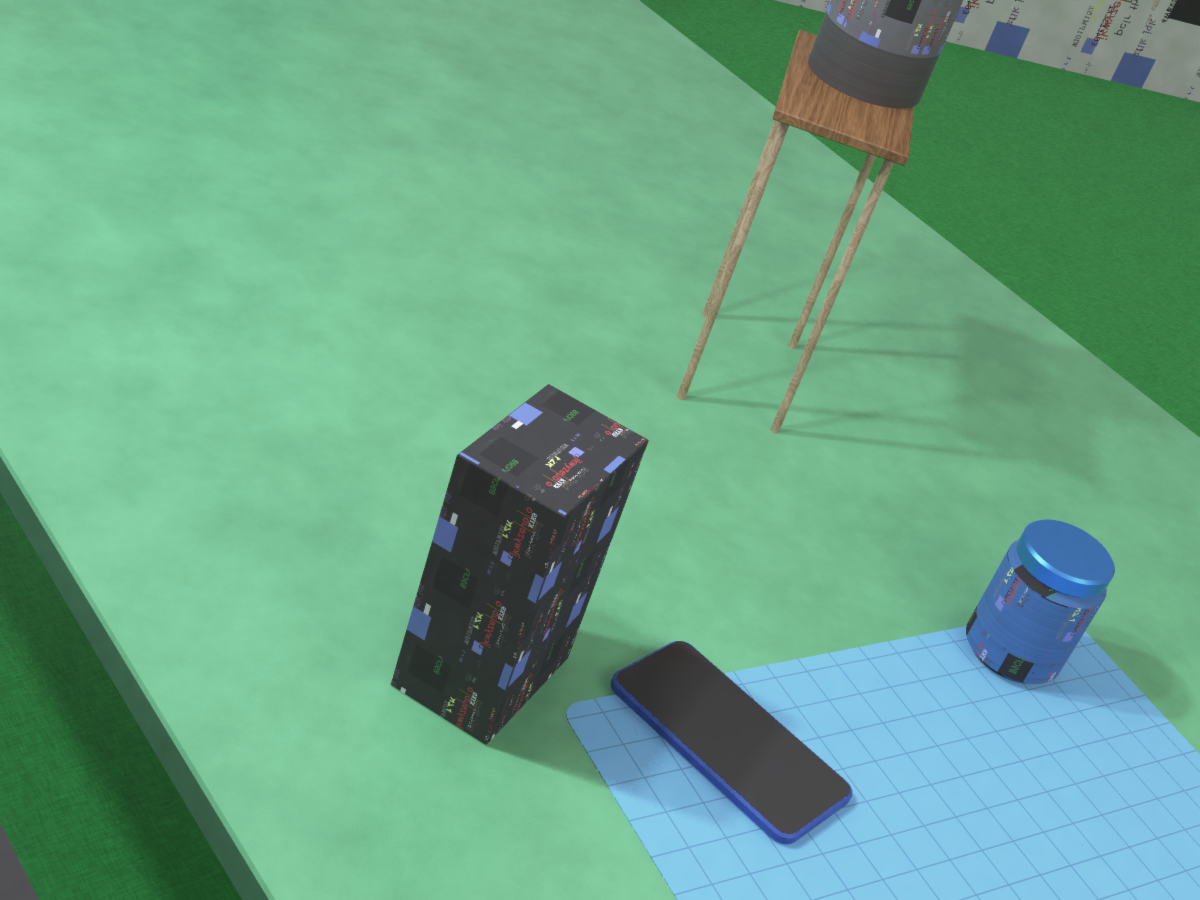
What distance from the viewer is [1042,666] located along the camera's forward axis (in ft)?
3.613

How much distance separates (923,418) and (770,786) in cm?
48.7

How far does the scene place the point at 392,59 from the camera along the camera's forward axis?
162.6 cm

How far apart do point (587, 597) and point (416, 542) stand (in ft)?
0.464

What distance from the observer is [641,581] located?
1092 millimetres

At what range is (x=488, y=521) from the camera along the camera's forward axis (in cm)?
86.5

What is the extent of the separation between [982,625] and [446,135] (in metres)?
0.706

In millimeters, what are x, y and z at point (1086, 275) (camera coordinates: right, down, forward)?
(938, -337, 3190)

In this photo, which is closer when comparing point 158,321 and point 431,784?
point 431,784

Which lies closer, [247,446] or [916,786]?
[916,786]

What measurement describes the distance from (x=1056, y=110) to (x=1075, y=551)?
302.8 centimetres

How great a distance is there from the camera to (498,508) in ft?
2.815

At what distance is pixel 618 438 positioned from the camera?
35.72 inches

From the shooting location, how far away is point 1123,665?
1168mm

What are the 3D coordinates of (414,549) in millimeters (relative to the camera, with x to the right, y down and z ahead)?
(-118, 63, 1054)

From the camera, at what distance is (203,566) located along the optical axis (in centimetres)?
98.8

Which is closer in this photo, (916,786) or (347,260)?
(916,786)
